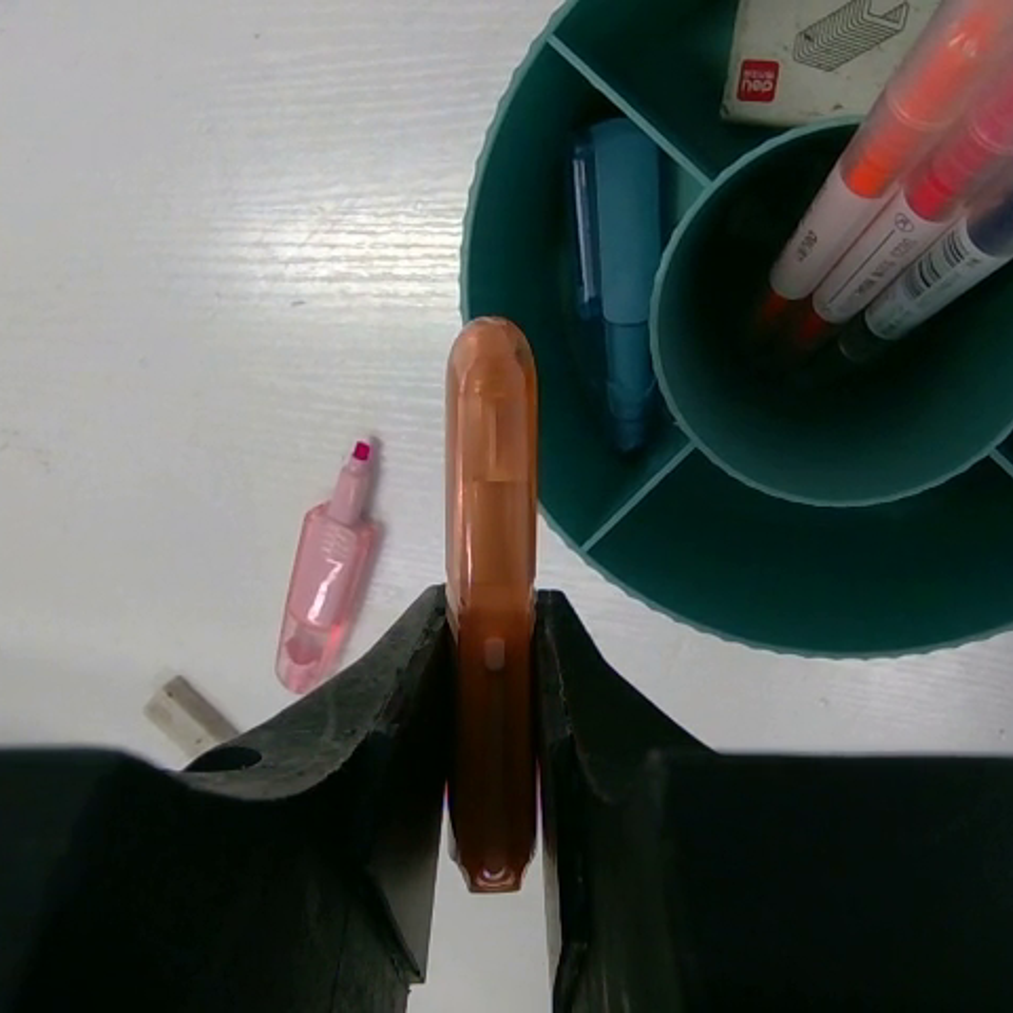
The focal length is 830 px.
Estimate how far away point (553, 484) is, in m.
0.192
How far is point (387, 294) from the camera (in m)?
0.277
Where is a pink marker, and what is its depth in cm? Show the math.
Location: (336, 539)
Opposite edges: (296, 558), (361, 575)
Apparent span = sqrt((361 - 296)^2 + (575 - 558)^2) = 67 px
Real span ≈ 2.6 cm
Distance = focal length * real span / apparent span = 830 * 2.6 / 67 = 32.2 cm
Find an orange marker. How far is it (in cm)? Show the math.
Location: (492, 374)
Opposite edges: (491, 319), (491, 891)
Apparent span = 891 - 319 = 572 px
Real span ≈ 8.1 cm
Distance = focal length * real span / apparent span = 830 * 8.1 / 572 = 11.8 cm
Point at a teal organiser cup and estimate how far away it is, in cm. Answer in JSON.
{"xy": [830, 501], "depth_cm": 14.0}
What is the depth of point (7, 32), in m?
0.284
